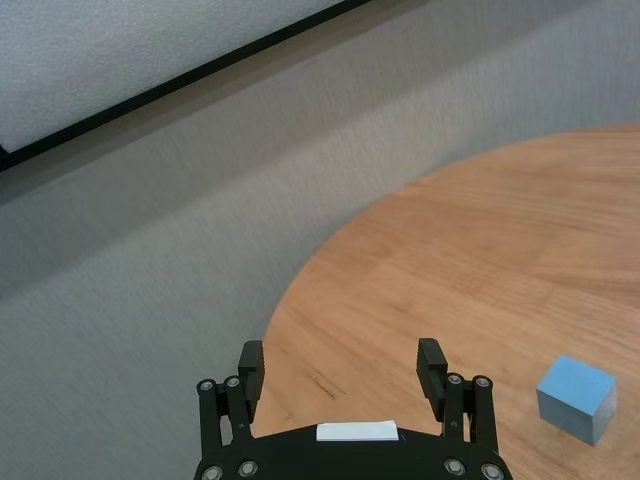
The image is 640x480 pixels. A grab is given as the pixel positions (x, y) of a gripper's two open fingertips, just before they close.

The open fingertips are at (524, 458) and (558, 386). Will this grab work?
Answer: No

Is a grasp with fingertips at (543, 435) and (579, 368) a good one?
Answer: Yes

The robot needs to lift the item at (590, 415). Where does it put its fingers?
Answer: [[542, 454], [602, 363]]

